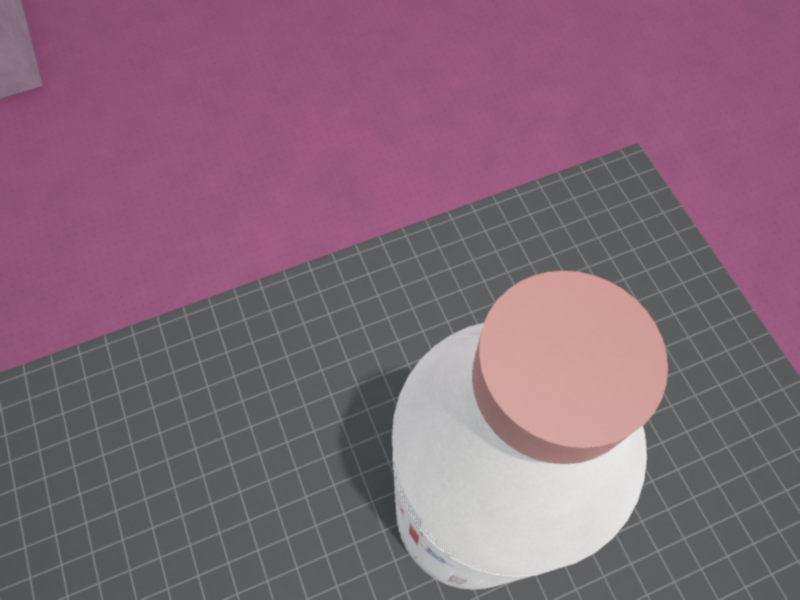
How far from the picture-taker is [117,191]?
3.617 feet

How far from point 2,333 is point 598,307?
3.551 feet

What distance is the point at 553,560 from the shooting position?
0.475 ft

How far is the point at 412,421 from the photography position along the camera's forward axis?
15.1 cm

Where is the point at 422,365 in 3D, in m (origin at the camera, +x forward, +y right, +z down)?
(0.162, 0.005, 0.016)

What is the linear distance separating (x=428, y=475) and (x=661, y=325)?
202 millimetres

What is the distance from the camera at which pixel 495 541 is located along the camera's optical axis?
141mm

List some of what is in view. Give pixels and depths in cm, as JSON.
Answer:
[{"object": "bottle", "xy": [548, 405], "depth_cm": 10.5}]

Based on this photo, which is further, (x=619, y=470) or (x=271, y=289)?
(x=271, y=289)

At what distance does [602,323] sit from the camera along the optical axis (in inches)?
4.37

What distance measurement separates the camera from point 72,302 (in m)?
1.020

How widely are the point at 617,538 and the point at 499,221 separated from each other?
15.2cm

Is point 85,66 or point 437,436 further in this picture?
point 85,66

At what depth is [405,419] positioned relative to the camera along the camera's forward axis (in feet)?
0.509

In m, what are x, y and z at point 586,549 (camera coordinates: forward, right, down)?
(0.146, 0.040, 0.054)

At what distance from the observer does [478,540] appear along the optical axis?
143 millimetres

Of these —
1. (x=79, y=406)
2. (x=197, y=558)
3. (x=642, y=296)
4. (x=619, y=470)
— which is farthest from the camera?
(x=642, y=296)
